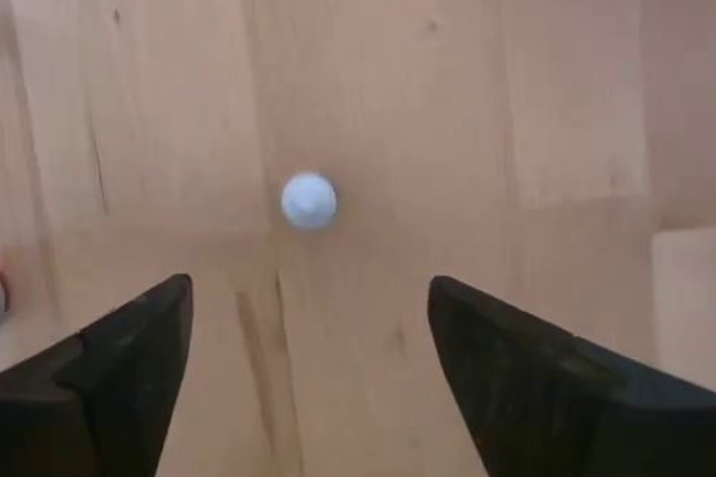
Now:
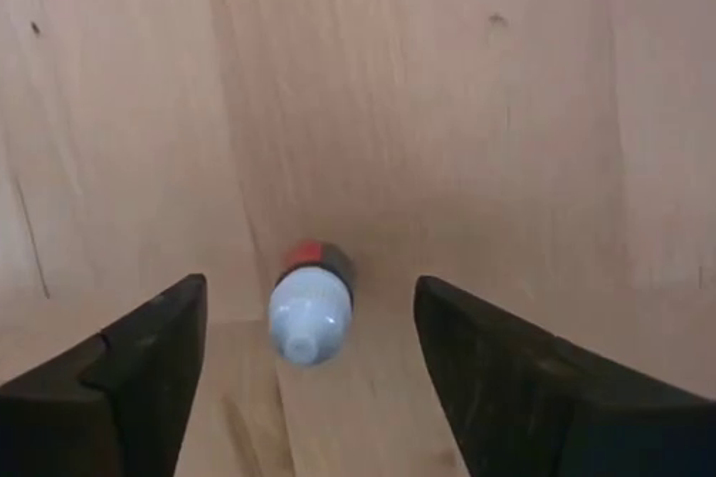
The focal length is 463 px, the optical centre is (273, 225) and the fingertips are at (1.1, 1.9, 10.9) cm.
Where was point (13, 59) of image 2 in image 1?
[97, 36]
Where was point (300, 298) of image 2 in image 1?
[304, 186]
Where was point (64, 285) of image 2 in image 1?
[120, 205]
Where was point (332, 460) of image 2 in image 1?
[316, 340]
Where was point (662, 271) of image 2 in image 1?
[540, 200]
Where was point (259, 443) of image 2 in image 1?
[263, 330]
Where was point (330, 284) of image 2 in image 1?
[323, 182]
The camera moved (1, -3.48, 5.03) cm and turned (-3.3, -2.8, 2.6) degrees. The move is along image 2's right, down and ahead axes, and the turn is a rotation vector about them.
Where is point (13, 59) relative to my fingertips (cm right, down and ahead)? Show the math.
In image 1: (97, 36)
Lens distortion: small
Without the rotation = (97, 36) rotated by (3.3, 2.8, -2.6) degrees = (109, 16)
Disparity in x = 109 − 13 = 96 px
Pixels from centre = 109 − 273 = -164 px
Depth = (focal length × move right − pixels from centre × move ahead) / disparity = (463 × 1 − (-164) × 5.03) / 96 = (463 − (-824.92)) / 96 = 1287.92 / 96 = 13.4 cm
Right of the camera = (x − centre x) × depth / focal length = (13 − 273) × 13.4 / 463 = -7.5 cm
Down from the camera = (y − centre y) × depth / focal length = (59 − 225) × 13.4 / 463 = -4.8 cm
From the fingertips = (right, down, depth) − fingertips = (-7.5, -4.8, 13.4) − (1.1, 1.9, 10.9) = (-8.6, -6.7, 2.5) cm
Between the fingers? no
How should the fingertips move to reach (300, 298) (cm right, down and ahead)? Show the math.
In image 1: (304, 186)
Lens distortion: small
Without the rotation = (304, 186) rotated by (3.3, 2.8, -2.6) degrees = (325, 157)
Disparity in y = 157 − 298 = -141 px
Pixels from centre = 157 − 225 = -68 px
Depth = (focal length × move down − pixels from centre × move ahead) / disparity = (463 × (-3.48) − (-68) × 5.03) / (-141) = (-1611.24 − (-342.04)) / (-141) = -1269.2 / (-141) = 9.0 cm
Right of the camera = (x − centre x) × depth / focal length = (300 − 273) × 9.0 / 463 = 0.5 cm
Down from the camera = (y − centre y) × depth / focal length = (298 − 225) × 9.0 / 463 = 1.4 cm
From the fingertips = (right, down, depth) − fingertips = (0.5, 1.4, 9.0) − (1.1, 1.9, 10.9) = (-0.6, -0.5, -1.9) cm
Between the fingers? maybe
